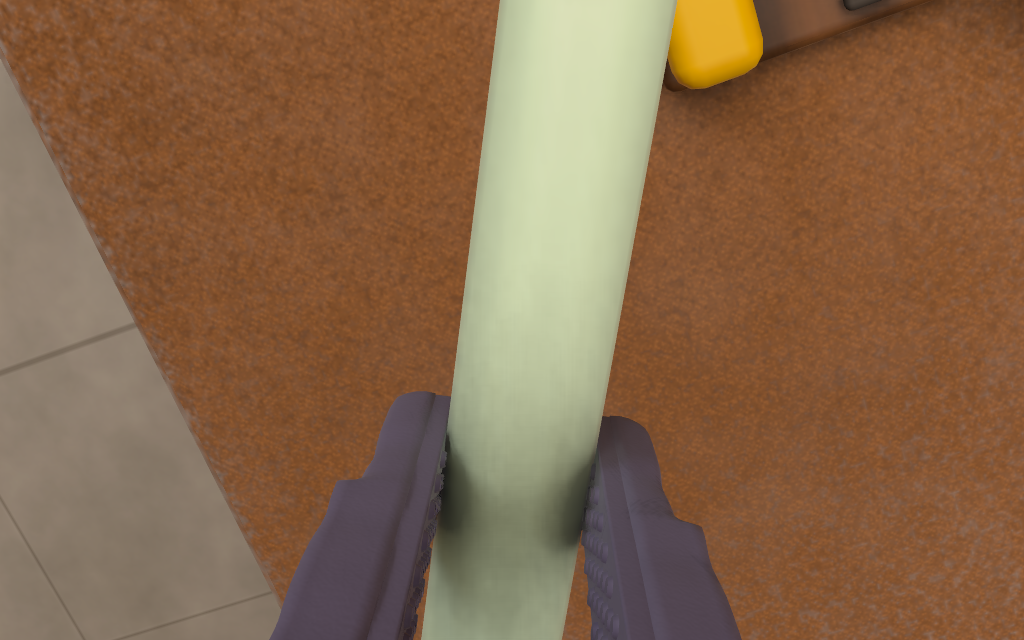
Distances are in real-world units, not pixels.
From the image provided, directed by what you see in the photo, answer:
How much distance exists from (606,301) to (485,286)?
0.062 feet

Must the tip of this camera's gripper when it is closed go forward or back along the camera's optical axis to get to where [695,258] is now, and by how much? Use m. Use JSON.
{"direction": "forward", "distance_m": 0.211}

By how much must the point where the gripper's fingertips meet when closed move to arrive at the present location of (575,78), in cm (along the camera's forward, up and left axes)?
(-4.5, 5.8, -0.8)

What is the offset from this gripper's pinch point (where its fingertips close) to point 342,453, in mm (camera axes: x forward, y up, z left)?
(243, -39, 81)

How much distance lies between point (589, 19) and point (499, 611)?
9.6cm

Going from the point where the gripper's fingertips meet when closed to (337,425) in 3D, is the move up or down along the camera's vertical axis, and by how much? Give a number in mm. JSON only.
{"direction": "down", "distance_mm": 25}

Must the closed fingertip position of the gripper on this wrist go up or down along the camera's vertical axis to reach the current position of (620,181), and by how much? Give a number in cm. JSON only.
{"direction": "up", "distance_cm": 4.4}

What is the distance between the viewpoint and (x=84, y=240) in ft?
3.786

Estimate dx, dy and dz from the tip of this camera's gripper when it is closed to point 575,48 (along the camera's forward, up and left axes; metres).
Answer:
(-0.047, 0.061, -0.008)

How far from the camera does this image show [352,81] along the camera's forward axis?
35.8cm

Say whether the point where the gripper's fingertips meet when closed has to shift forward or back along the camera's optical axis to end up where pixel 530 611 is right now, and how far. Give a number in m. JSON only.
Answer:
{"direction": "back", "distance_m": 0.018}

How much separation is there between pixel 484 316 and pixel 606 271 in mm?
20

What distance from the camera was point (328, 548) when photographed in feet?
0.359

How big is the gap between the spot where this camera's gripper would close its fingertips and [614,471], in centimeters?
2.9

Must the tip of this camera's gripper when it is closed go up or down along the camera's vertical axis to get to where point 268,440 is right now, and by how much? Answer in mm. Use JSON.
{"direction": "down", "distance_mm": 33}

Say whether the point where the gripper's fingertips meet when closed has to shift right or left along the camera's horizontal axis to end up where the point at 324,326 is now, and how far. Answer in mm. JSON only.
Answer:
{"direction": "left", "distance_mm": 86}

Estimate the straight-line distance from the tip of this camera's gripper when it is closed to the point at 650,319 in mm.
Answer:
229

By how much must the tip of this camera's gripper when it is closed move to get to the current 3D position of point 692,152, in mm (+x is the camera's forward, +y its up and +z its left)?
(198, 94, -75)

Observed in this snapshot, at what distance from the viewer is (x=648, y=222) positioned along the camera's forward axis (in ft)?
1.225

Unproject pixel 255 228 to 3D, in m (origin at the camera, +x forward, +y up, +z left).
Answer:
(0.378, 0.040, 0.112)
